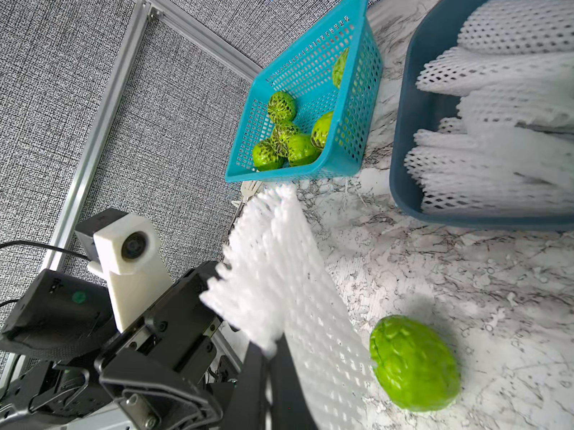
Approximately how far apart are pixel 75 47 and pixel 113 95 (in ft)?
0.424

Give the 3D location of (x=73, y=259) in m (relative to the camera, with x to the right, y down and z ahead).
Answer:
(-0.543, 0.106, 0.579)

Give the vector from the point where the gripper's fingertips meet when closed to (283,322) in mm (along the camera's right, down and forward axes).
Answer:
(4, -12, -7)

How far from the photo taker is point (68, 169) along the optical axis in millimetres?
563

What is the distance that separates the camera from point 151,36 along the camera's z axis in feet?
2.131

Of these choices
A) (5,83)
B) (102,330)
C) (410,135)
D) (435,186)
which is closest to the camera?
(102,330)

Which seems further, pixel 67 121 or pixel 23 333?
pixel 67 121

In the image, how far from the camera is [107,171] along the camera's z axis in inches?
24.14

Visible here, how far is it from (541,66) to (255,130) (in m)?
0.523

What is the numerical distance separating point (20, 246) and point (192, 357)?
639 mm

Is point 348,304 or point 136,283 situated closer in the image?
point 136,283

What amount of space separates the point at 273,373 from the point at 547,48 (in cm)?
28.3

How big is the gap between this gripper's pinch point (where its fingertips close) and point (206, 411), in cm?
8.7

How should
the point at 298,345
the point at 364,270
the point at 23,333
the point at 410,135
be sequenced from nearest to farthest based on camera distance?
1. the point at 298,345
2. the point at 23,333
3. the point at 410,135
4. the point at 364,270

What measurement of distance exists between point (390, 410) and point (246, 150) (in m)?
0.537

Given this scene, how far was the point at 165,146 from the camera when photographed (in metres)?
0.689

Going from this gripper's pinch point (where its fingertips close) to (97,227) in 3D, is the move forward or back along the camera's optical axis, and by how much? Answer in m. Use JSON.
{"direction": "forward", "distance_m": 0.055}

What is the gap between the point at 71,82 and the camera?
55.3cm

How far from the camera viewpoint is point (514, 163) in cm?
18.8

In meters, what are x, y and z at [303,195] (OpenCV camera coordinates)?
(0.032, -0.039, 0.504)

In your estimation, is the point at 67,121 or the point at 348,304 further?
the point at 67,121

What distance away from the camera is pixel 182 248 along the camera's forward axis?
0.731 metres

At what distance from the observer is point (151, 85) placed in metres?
0.659

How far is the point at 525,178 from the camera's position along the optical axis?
188mm

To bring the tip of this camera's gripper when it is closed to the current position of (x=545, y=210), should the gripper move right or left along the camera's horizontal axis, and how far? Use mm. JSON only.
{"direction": "right", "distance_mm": 187}

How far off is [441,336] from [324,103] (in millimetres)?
440

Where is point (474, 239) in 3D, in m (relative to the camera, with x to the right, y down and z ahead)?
(0.192, 0.023, 0.260)
